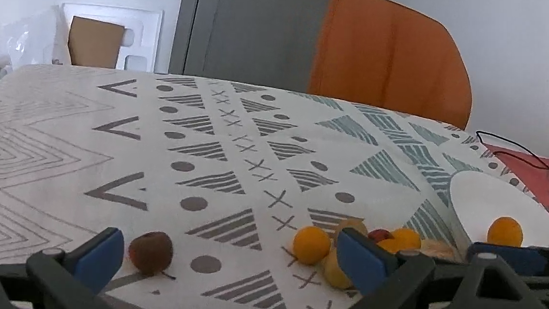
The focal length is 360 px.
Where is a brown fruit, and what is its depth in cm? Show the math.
Location: (151, 252)
Edges: (142, 234), (161, 271)
Apparent span = sqrt((161 - 142)^2 + (271 - 234)^2) = 42 px
True span: about 2.3 cm
Distance = focal length * true span / apparent span = 360 * 2.3 / 42 = 19.7 cm
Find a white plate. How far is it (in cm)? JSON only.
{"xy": [481, 198], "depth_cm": 31.0}
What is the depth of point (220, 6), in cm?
151.6
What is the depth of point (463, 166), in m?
0.41
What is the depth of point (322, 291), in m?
0.21
